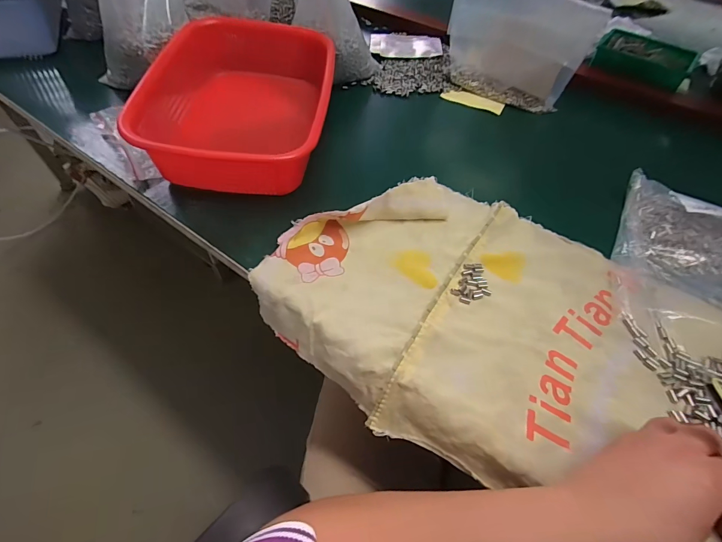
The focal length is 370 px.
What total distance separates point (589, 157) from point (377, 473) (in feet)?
2.560

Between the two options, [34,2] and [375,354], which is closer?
[375,354]

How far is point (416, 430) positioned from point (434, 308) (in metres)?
0.109

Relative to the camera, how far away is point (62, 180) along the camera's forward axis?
1398 millimetres

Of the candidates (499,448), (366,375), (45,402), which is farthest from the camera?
(45,402)

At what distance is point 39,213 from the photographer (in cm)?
173.7

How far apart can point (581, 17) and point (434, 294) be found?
1.401ft

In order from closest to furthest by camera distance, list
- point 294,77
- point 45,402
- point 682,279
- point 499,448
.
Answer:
point 499,448 < point 682,279 < point 294,77 < point 45,402

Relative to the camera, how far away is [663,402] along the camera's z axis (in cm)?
31.2

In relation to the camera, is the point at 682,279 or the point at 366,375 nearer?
the point at 366,375

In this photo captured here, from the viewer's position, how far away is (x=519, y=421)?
294 millimetres

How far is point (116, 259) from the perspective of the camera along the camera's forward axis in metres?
1.116

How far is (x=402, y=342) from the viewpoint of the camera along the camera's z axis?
1.070 ft

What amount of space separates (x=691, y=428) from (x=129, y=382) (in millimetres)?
1166

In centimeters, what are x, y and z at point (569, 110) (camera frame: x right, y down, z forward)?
(44.1, -33.8, 77.8)

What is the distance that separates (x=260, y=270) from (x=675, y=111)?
0.801 m

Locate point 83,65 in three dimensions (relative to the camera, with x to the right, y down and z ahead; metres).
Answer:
(-0.503, -0.372, 0.667)

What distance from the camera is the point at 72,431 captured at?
0.952m

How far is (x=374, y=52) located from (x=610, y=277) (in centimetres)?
55.6

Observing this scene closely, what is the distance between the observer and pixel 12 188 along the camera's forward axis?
1640 mm

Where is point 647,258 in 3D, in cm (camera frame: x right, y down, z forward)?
(30.7, -1.3, 39.4)

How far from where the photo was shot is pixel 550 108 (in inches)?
23.08

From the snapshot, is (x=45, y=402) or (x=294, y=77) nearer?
(x=294, y=77)
